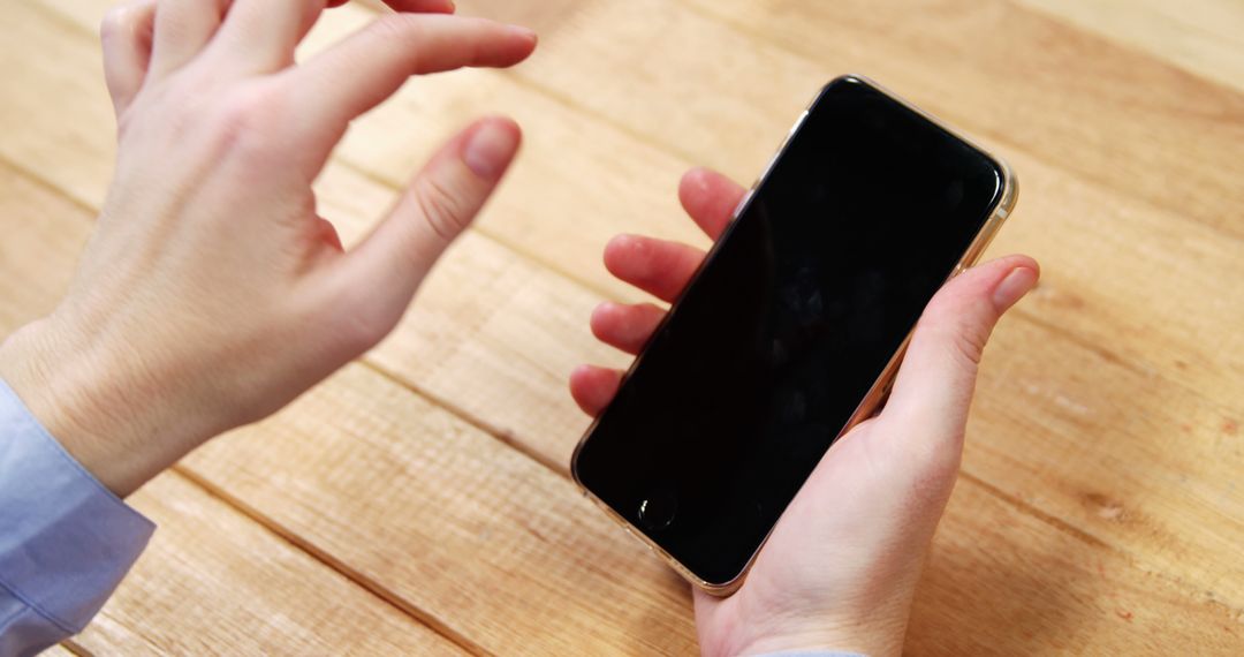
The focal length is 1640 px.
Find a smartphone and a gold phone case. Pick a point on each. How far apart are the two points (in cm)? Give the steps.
Smartphone: pixel (791, 326), depth ≈ 44.2 cm
Gold phone case: pixel (895, 359), depth ≈ 42.8 cm
Gap across the image ≈ 2.7 cm
Depth gap = 44.2 - 42.8 = 1.4 cm
Straight-line distance = √(gap across the image² + depth gap²) = √(2.7² + 1.4²) = 3.0 cm
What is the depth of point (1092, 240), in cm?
49.4
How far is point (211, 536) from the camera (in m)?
0.453
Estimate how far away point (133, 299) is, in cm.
38.6
